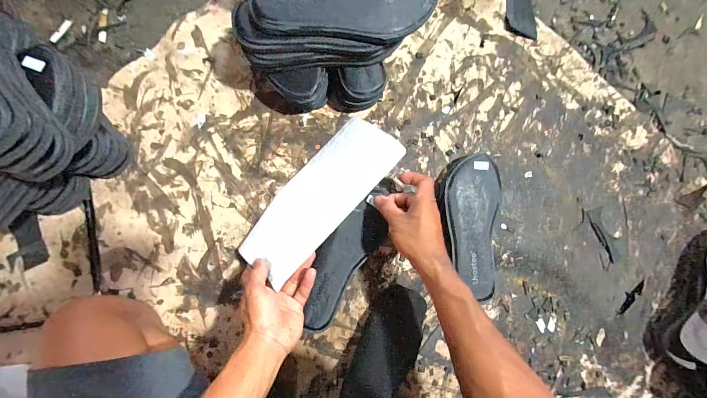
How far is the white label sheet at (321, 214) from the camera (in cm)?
47.9
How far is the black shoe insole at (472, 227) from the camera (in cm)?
49.9
